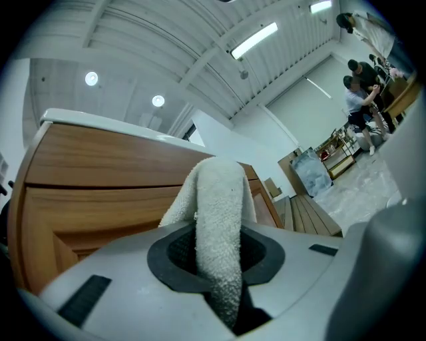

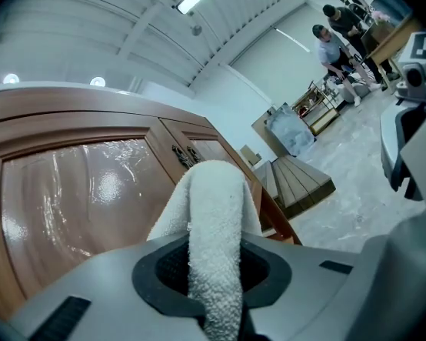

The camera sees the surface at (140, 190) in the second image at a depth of 0.4 ft.
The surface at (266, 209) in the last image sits 1.4 ft from the camera.
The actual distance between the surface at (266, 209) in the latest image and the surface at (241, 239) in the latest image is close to 1.3 ft.
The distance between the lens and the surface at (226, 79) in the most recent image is 8.2 ft.
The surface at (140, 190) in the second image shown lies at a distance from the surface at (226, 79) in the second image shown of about 11.1 ft.
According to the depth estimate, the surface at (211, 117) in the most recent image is 9.6 ft from the camera.
